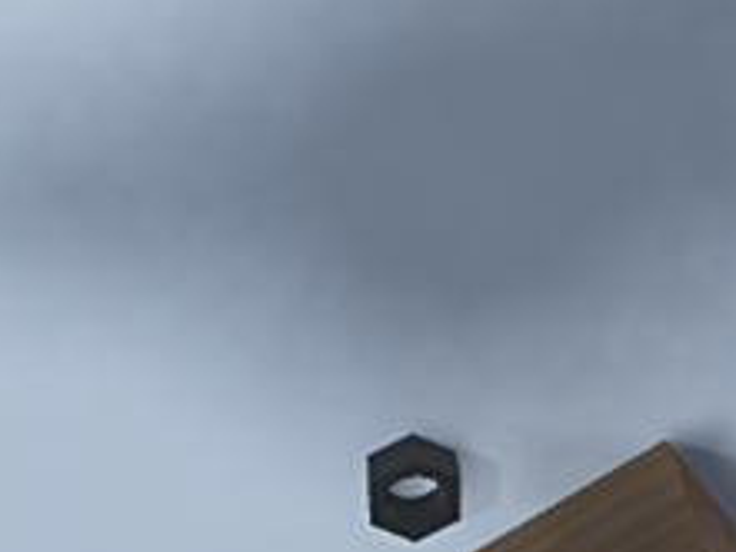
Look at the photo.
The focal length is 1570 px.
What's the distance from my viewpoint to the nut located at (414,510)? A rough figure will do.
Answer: approx. 9 inches
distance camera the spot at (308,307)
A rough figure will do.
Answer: approx. 8 inches
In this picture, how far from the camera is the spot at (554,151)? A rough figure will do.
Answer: approx. 8 inches
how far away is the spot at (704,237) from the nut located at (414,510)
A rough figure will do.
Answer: approx. 2 inches
